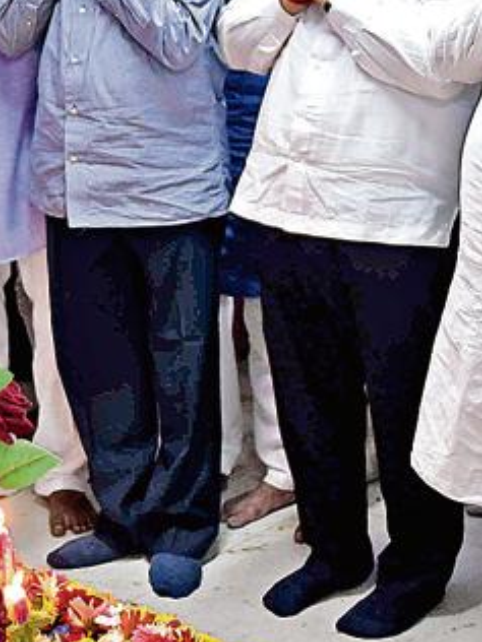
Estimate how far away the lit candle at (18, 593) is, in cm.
275.2
